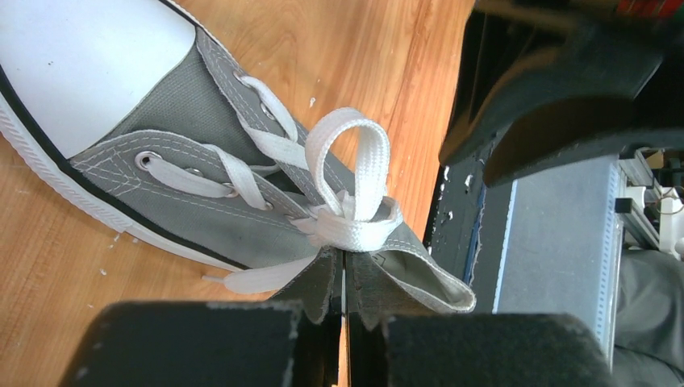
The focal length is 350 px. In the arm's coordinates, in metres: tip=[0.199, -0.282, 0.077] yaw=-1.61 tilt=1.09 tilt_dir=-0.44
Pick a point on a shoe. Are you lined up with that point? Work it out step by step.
Shoe: at (162, 139)
Going straight down, the gripper lands at: (302, 234)
Gap right in the picture ≈ -0.067 m
Gap up in the picture ≈ 0.036 m
Picture right, in the arm's axes = (cos(yaw), sin(yaw)) = (cos(-1.61), sin(-1.61)) = (-0.039, -0.999)
Picture up, in the arm's axes = (-sin(yaw), cos(yaw)) = (0.999, -0.039)
Move = gap right × picture right + gap up × picture up = -0.067 × (-0.039, -0.999) + 0.036 × (0.999, -0.039) = (0.039, 0.066) m
New position = tip + move = (0.199, -0.282) + (0.039, 0.066) = (0.238, -0.216) m
Length of the move = √(0.039² + 0.066²) = 0.077 m
Lined up (within 0.02 m)? 0.077 ≥ 0.02, so no
